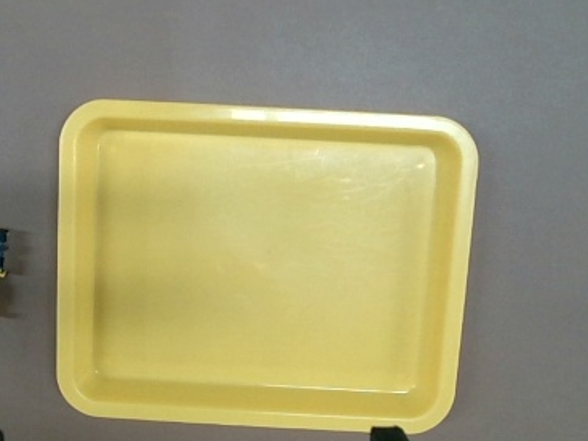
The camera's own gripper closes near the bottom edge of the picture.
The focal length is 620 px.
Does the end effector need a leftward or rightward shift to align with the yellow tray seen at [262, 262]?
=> Right.
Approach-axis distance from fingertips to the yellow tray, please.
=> 36.2 cm ahead.
